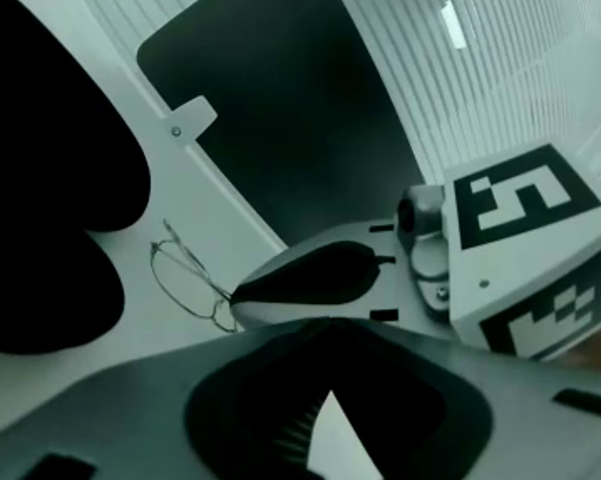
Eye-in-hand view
(1) Report the depth value at the spot at x=469, y=306. Report lengths in cm. Leave out the unit.
Solution: 6.2
(2) Give the depth of the spot at x=198, y=107 relative to the camera. Report lengths in cm. Leave out the unit.
Solution: 24.6
(3) Is it the case that the spot at x=278, y=9 lies farther from the camera than the spot at x=384, y=196? Write 1 for yes and 0 for no.
Solution: 0
(4) If you measured straight from the spot at x=278, y=9 to the spot at x=171, y=246 with a ruler, what would you get (cm)? Leave out the unit.
Solution: 25.4
(5) distance from camera to the spot at x=454, y=134 (cm)? Leave out the unit.
Solution: 36.3
(6) From this vantage point, how far off is the spot at x=171, y=246 (cm)? Leave out the unit.
Solution: 17.6
(7) From this vantage point, how far off is the spot at x=225, y=236 (cm)? Leave out the unit.
Solution: 25.8
